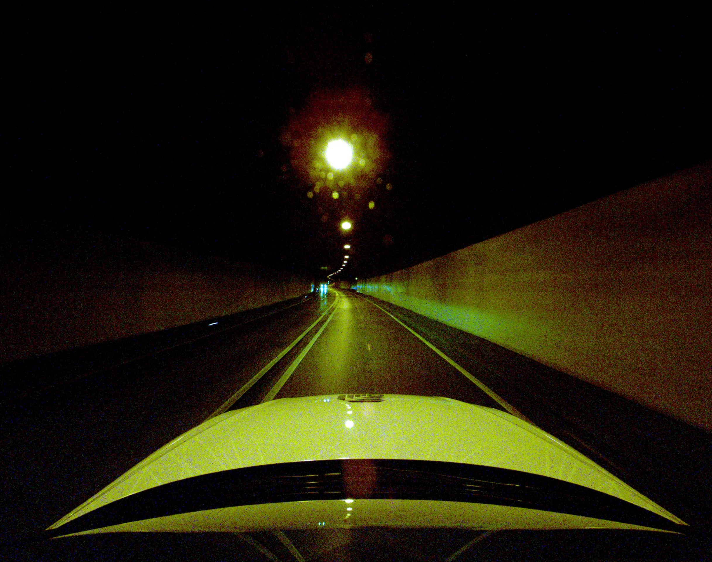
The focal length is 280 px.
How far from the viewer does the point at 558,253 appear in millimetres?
4841

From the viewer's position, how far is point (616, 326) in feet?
12.2

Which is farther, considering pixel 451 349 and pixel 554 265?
pixel 451 349

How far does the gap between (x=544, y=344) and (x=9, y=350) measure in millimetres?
9541

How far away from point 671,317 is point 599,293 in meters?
0.95

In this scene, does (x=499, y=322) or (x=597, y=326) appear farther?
(x=499, y=322)

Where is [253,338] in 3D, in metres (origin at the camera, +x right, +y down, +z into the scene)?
(-3.22, 1.78, 8.90)

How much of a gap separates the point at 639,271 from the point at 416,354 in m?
3.95

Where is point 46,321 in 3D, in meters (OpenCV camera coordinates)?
(-6.11, 0.80, 5.64)

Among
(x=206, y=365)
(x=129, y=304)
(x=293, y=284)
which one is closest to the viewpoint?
(x=206, y=365)

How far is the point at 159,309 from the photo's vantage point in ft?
29.0

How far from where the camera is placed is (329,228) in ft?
55.3

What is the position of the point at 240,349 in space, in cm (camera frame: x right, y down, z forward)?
(-295, 174, 728)

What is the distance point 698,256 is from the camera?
2846 millimetres

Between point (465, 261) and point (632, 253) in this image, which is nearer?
point (632, 253)

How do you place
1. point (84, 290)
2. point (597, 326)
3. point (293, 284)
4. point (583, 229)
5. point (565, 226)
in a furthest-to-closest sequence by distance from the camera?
point (293, 284), point (84, 290), point (565, 226), point (583, 229), point (597, 326)

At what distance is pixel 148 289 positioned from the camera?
8.41 meters

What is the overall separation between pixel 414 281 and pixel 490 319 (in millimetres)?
9307

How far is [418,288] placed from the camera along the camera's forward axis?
50.6ft

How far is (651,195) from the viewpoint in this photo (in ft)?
10.8

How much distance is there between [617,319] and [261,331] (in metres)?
9.58

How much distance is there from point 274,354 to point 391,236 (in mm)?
14843

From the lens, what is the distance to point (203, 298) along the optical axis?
11524 millimetres
